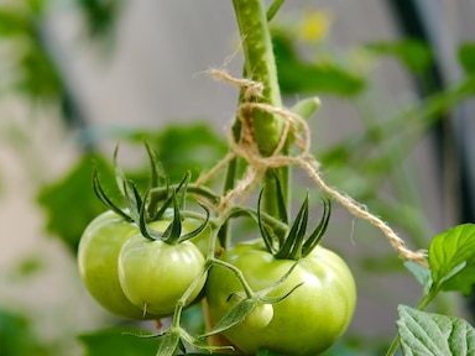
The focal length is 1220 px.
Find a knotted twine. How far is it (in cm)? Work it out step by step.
Location: (282, 158)
Opposite edges: (208, 72), (426, 265)
Apparent size = sqrt((426 - 208)^2 + (265 - 72)^2) = 291 px
Real size: about 12.8 cm
Distance from the camera = focal length * real size / apparent size = 1220 * 12.8 / 291 = 53.7 cm
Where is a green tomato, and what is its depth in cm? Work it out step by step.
Location: (292, 313)
Opposite edges: (205, 288), (353, 309)
Apparent size = sqrt((353 - 205)^2 + (309 - 288)^2) = 149 px
Real size: about 6.2 cm
Distance from the camera = focal length * real size / apparent size = 1220 * 6.2 / 149 = 50.8 cm
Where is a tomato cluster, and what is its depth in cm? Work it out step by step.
Location: (182, 268)
Opposite edges: (78, 254), (353, 313)
Apparent size = sqrt((353 - 78)^2 + (313 - 254)^2) = 281 px
Real size: about 11.7 cm
Distance from the camera = focal length * real size / apparent size = 1220 * 11.7 / 281 = 50.8 cm
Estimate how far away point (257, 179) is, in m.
0.540
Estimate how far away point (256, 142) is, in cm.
54.1
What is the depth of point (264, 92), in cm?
53.5
